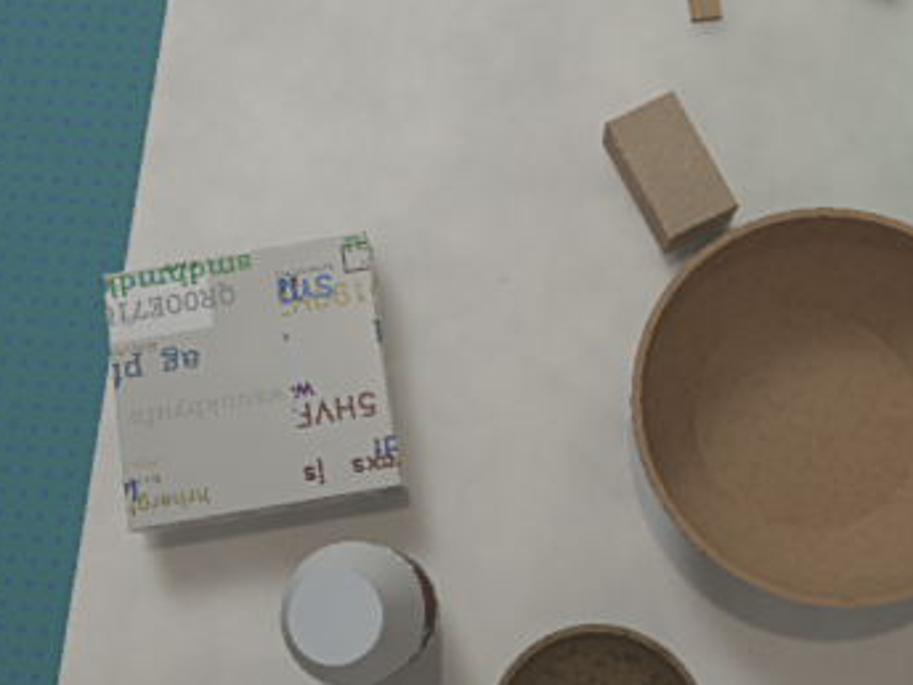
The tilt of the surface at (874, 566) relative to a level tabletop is 56°.
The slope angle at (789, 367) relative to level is 0°.
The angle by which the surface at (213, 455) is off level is 0°.
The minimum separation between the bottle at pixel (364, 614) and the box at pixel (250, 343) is 0.02 metres.
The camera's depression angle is 78°.
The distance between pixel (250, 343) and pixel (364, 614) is 0.15 metres.
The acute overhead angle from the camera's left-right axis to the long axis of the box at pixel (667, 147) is 64°.
